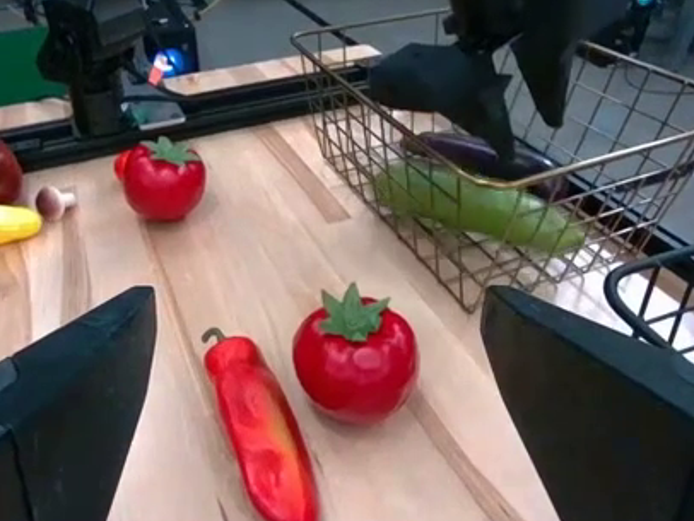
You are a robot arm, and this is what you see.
Would the tomato seen at (354, 345) make it through a 98 millimetres-wide passage?
(a) Yes
(b) No
(a) Yes
Between the tomato seen at (354, 345) and the green cucumber, what's closest to the camera?
(a) the tomato
(b) the green cucumber
(a) the tomato
